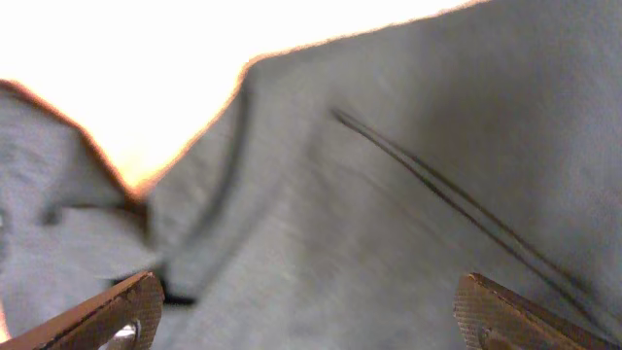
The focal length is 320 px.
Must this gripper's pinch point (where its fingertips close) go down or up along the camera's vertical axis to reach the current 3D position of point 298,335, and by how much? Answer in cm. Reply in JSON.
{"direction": "down", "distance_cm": 7.4}

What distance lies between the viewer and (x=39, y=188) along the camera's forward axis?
0.980 ft

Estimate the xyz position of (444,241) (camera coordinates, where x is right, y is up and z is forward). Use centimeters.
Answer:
(7.1, -3.5, 16.3)

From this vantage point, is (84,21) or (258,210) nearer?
(258,210)

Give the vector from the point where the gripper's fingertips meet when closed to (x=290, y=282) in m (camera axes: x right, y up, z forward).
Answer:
(-0.012, -0.036, 0.111)

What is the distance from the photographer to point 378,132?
16.6cm

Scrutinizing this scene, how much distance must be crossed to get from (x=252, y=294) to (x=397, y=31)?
18.7cm

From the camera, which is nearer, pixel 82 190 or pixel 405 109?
pixel 405 109

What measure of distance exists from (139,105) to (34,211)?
19.0cm

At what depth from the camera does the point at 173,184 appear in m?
0.202

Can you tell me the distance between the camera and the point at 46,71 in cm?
26.3

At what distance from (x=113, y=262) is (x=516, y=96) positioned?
227 millimetres

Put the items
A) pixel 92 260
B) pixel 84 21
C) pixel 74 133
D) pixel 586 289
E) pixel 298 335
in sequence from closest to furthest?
pixel 586 289 < pixel 92 260 < pixel 298 335 < pixel 84 21 < pixel 74 133

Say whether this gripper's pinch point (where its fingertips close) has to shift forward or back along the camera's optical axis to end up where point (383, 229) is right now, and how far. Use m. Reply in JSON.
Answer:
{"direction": "forward", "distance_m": 0.080}

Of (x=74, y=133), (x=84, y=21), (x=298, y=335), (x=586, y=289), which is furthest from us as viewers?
(x=74, y=133)

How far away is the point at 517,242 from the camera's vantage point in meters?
0.150

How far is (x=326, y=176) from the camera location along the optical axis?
18.3 centimetres

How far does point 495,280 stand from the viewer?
6.17 inches

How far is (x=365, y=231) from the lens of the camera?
7.04 inches

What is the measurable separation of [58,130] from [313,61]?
24.2 centimetres

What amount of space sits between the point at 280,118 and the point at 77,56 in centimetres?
18.4

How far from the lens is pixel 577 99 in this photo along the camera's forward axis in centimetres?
13.1

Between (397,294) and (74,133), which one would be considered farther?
(74,133)

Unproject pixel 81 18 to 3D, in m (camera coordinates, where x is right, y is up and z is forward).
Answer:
(-0.172, 0.117, 0.236)

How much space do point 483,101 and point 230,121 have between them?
142 millimetres

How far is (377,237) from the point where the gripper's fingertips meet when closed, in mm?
91

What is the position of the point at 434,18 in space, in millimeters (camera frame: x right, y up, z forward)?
(59, 72, 147)
